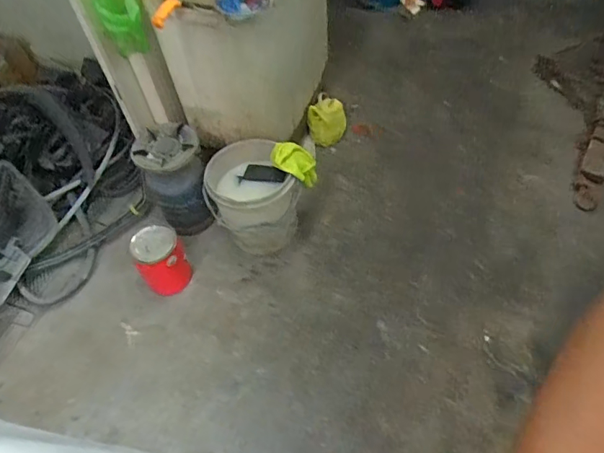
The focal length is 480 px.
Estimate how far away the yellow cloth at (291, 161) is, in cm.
157.3
